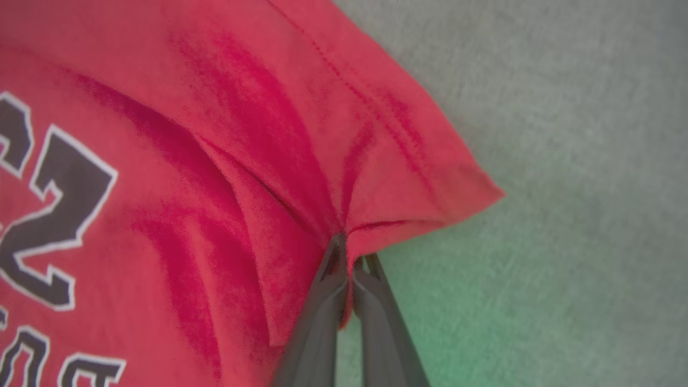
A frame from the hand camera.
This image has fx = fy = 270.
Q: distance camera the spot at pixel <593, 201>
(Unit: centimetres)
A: 10.4 cm
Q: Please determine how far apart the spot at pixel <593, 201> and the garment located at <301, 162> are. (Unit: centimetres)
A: 11.9 cm
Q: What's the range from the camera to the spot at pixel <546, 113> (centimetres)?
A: 10.6 cm
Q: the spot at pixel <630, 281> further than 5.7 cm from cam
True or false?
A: true
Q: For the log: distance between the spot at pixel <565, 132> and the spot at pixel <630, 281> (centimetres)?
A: 6.7 cm
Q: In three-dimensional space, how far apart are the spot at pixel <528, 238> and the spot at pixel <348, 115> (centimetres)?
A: 8.8 cm
